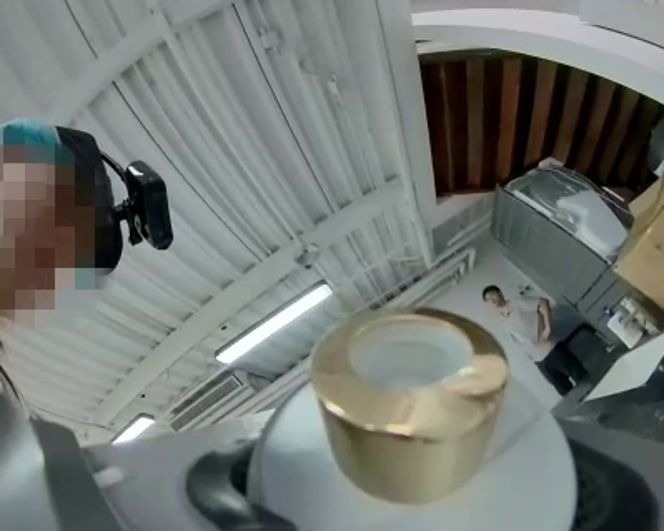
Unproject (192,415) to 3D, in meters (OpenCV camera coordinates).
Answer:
(-1.865, 1.786, 2.882)

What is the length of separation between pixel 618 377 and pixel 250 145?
236.8 centimetres

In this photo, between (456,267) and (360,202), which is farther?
(456,267)

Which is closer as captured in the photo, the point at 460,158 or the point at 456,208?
the point at 460,158

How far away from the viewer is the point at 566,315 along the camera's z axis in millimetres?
2000

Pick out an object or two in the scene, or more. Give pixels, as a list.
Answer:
- gold cap [408,410]

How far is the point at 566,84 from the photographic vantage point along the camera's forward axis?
119.3cm

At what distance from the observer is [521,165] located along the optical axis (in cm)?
187.3

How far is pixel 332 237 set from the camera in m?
2.15

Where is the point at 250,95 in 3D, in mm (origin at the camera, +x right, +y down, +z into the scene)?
(-546, -1017, 1451)

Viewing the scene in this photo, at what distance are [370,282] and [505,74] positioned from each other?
250.3 cm

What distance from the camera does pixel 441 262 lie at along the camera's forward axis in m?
2.91

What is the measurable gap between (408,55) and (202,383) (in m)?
3.43

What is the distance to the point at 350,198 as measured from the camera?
2.21 m

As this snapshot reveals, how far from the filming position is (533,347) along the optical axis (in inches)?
65.34

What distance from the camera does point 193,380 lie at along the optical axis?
279.4 centimetres

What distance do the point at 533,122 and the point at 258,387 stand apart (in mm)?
4046
